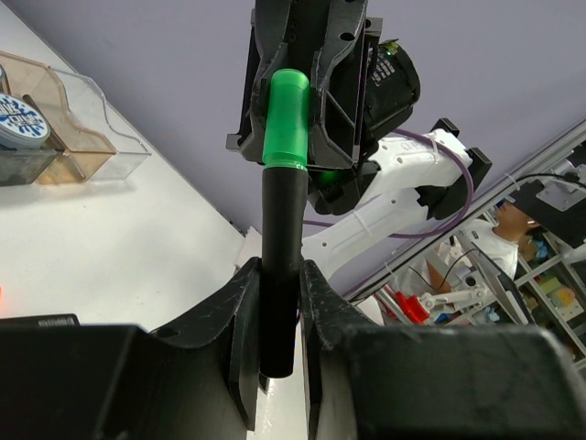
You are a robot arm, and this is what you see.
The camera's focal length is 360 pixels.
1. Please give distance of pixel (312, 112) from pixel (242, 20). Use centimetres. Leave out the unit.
65.7
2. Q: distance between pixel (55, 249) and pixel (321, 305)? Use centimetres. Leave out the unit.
40.2
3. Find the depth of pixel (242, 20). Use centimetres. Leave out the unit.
68.3
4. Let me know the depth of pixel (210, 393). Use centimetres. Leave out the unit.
5.9
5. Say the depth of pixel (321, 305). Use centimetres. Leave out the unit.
9.2
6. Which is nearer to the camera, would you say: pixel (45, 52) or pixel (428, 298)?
pixel (45, 52)
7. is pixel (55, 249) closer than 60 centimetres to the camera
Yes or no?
Yes.
